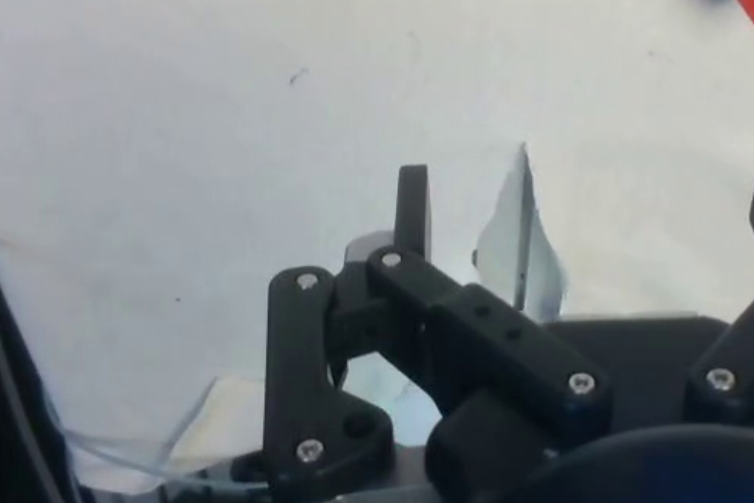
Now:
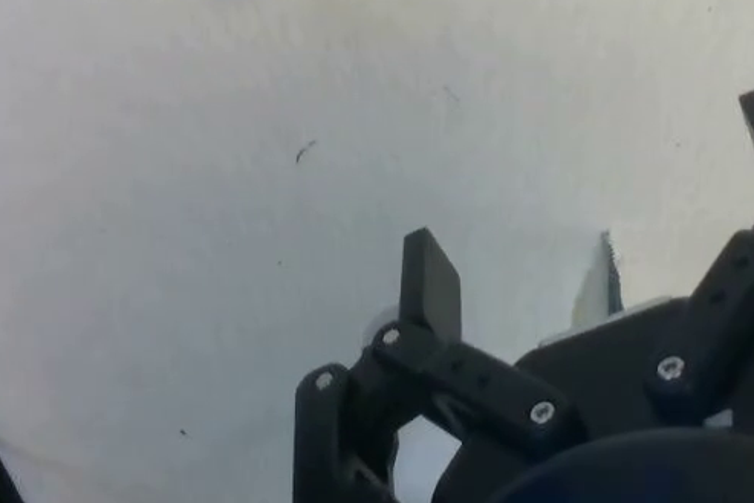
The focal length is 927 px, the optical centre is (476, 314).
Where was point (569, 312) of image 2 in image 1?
[494, 203]
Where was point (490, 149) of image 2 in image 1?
[441, 80]
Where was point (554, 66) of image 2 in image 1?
[492, 21]
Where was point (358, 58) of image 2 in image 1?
[345, 9]
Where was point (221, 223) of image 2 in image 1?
[225, 132]
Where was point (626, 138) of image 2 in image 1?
[542, 75]
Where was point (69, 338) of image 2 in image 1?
[90, 222]
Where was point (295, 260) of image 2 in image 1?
[284, 162]
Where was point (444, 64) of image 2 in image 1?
[410, 16]
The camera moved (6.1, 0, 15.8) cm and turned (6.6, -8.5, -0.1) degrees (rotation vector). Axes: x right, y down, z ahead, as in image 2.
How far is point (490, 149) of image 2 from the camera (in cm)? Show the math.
In image 1: (441, 80)
Lens distortion: small
Without the rotation = (441, 80) rotated by (-6.6, 8.5, 0.1) degrees = (579, 190)
Parallax in x = 579 - 490 = 89 px
Pixels from centre = 579 - 476 = 103 px
Depth = (focal length * move right - pixels from centre * move ahead) / parallax = (927 * 6.1 - 103 * 15.8) / 89 = (5654.7 - 1627.4) / 89 = 4027.3 / 89 = 45.3 cm
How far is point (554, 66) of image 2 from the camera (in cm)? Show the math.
In image 1: (492, 21)
Lens distortion: small
Without the rotation = (492, 21) rotated by (-6.6, 8.5, 0.1) degrees = (629, 132)
Parallax in x = 629 - 554 = 75 px
Pixels from centre = 629 - 476 = 153 px
Depth = (focal length * move right - pixels from centre * move ahead) / parallax = (927 * 6.1 - 153 * 15.8) / 75 = (5654.7 - 2417.4) / 75 = 3237.3 / 75 = 43.2 cm
